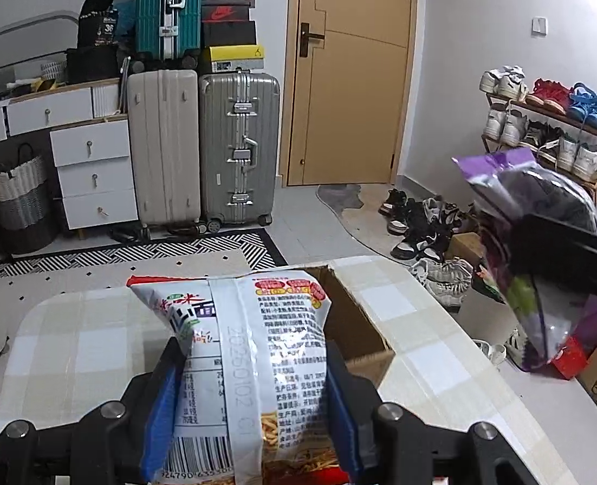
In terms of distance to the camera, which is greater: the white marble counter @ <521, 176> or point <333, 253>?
can't see any white marble counter
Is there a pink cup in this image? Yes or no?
no
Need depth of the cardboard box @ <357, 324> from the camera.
approximately 14.3 in
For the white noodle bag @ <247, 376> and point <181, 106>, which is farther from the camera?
point <181, 106>
